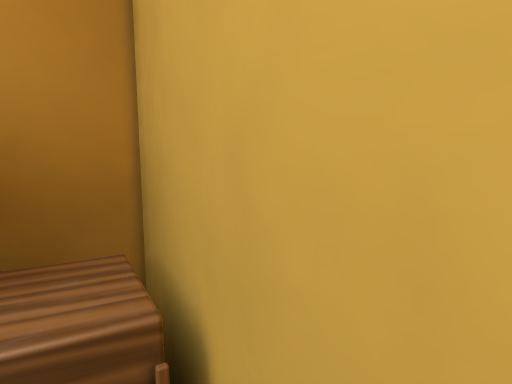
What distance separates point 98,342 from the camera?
52.9cm

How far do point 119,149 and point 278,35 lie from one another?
29.02 inches

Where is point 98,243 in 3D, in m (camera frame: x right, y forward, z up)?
(-0.431, 1.009, -0.141)

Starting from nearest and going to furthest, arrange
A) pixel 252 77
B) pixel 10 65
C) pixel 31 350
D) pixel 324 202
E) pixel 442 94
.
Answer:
pixel 442 94 → pixel 324 202 → pixel 252 77 → pixel 31 350 → pixel 10 65

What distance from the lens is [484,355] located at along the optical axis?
0.215 meters

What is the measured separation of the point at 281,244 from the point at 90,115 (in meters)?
0.759

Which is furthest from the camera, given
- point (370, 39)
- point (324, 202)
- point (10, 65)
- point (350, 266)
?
point (10, 65)

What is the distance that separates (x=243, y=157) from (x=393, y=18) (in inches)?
9.98

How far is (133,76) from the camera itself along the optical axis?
0.990 m

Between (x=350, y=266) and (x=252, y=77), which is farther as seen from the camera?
(x=252, y=77)

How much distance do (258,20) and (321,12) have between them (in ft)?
0.373

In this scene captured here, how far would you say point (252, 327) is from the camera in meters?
0.483

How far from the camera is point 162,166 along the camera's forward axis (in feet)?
2.699

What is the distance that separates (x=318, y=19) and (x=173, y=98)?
0.446 metres

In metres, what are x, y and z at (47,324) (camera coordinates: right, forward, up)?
(-0.309, 0.547, -0.197)

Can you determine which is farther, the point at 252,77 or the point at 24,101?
the point at 24,101

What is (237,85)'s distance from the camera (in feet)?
1.535

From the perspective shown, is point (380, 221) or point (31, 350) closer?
point (380, 221)

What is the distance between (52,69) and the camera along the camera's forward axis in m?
0.899

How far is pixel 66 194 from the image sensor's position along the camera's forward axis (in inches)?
37.54

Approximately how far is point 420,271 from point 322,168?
4.84 inches

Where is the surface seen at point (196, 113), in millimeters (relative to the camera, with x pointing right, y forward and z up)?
(-98, 606, 129)

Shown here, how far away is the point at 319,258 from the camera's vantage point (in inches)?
13.62
